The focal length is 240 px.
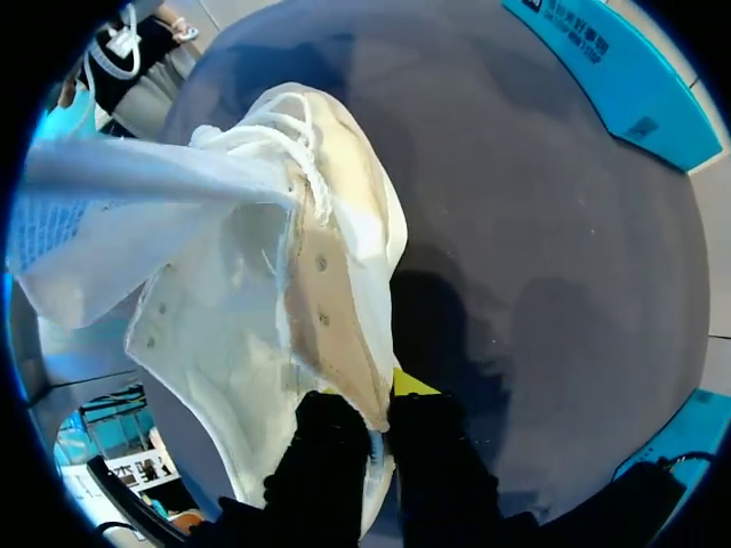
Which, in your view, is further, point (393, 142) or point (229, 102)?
point (229, 102)

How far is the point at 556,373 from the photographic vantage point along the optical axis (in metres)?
0.139

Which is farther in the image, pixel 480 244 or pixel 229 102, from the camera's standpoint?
pixel 229 102

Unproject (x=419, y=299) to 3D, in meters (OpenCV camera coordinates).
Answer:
(0.025, 0.012, 0.155)

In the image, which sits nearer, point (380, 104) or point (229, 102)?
point (380, 104)

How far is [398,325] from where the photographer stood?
156mm

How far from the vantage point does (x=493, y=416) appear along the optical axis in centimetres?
14.3

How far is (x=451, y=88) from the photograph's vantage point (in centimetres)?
16.1

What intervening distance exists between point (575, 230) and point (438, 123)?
140mm

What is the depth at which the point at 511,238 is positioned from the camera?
0.150 meters

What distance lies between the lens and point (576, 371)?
5.36 inches

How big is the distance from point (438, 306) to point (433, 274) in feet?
0.069

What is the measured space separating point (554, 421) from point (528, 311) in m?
0.105

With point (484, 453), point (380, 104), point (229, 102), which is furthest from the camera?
point (229, 102)

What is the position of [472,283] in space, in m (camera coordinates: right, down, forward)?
(0.060, 0.002, 0.151)

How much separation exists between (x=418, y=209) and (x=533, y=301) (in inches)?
4.13

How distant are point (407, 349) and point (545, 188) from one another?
16.3 cm

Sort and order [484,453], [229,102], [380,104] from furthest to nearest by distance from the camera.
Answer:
[229,102]
[380,104]
[484,453]

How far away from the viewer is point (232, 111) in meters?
0.190

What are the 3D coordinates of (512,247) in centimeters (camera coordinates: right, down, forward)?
(9.1, -2.4, 14.9)

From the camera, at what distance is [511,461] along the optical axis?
13.7 cm

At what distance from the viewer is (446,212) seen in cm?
15.6

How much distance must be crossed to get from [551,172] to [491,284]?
0.113 metres
